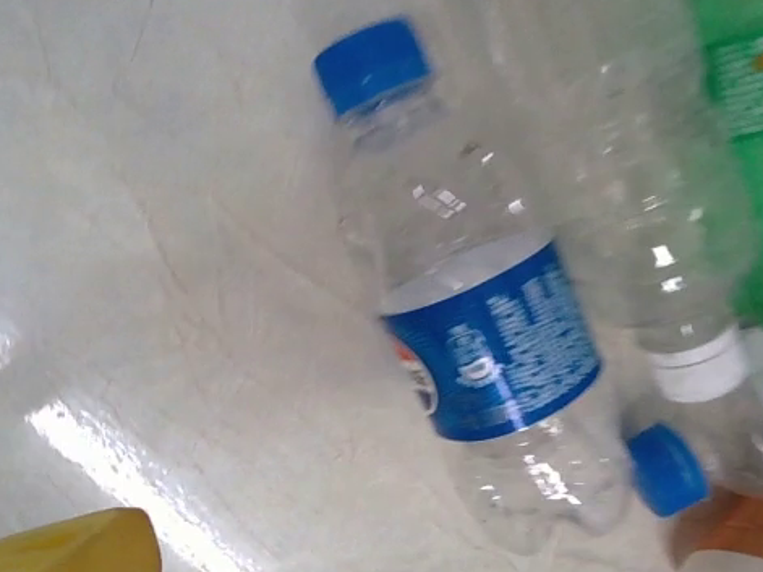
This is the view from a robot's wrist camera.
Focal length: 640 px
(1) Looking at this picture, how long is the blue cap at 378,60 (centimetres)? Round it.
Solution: 3
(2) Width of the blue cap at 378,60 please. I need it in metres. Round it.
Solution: 0.02
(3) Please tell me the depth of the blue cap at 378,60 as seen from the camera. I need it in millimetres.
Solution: 163
